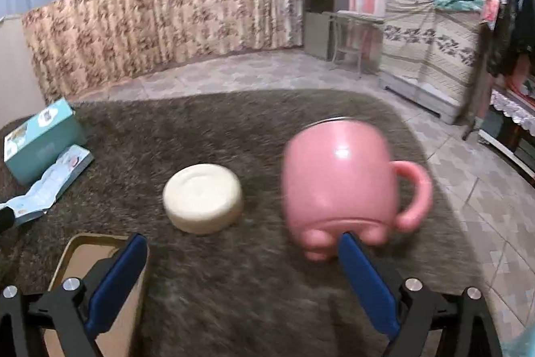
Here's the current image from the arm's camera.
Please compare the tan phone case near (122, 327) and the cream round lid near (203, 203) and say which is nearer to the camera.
the tan phone case
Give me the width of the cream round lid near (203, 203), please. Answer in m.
about 0.060 meters
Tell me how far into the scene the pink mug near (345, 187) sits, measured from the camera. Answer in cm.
about 12.5 centimeters
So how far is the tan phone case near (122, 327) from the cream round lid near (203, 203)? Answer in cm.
about 10.4 centimeters
